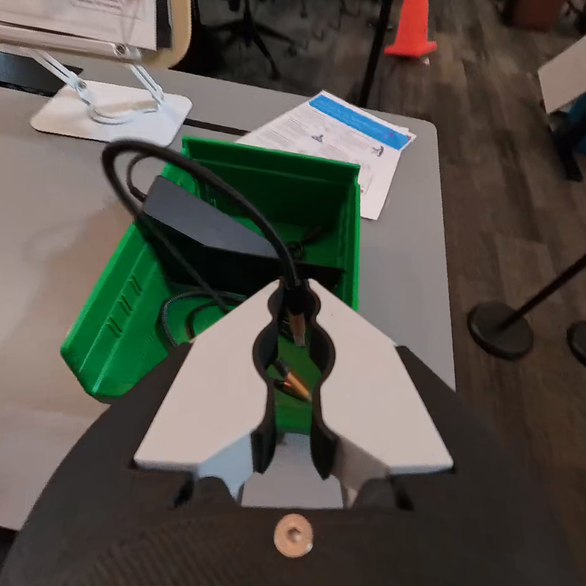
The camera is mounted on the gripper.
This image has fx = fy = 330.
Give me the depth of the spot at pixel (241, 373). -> 84 millimetres
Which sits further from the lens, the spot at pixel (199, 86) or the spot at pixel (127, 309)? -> the spot at pixel (199, 86)
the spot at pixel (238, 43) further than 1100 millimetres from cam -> yes
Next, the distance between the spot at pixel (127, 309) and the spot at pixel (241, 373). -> 260 millimetres
